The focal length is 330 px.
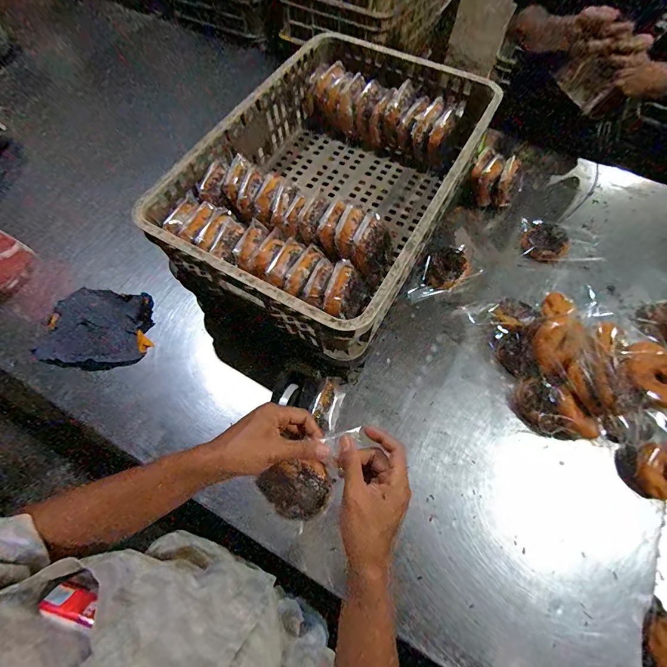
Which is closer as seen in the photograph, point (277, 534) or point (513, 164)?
point (277, 534)

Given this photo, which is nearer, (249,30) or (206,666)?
(206,666)

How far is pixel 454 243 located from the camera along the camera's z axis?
82.1 cm

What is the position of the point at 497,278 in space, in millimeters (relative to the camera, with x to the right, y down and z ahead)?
(383, -128, 784)

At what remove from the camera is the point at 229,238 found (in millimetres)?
548

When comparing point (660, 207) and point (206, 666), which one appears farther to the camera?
point (660, 207)

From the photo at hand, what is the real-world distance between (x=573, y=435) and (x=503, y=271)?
15.01 inches

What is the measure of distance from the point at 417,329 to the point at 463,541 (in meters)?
0.397

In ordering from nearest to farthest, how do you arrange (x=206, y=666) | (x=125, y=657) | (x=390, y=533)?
1. (x=125, y=657)
2. (x=206, y=666)
3. (x=390, y=533)

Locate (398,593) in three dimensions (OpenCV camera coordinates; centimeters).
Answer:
(10.6, 42.5, 54.6)

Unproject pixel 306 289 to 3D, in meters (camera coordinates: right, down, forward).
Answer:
(-0.041, -0.068, 0.509)

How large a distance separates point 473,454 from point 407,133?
653 millimetres

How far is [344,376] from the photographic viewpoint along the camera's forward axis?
0.677 m

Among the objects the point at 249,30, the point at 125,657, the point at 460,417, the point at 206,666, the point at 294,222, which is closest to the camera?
the point at 125,657

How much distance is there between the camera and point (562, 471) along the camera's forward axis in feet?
2.001

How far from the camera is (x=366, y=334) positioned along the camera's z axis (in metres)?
0.562

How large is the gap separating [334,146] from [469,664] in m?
0.988

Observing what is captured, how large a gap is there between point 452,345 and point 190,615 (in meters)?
0.611

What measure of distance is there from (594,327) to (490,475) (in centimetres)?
35.0

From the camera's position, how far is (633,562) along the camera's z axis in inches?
21.94

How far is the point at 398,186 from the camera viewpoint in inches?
28.20

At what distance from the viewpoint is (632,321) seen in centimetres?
71.3

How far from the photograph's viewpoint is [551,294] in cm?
68.1
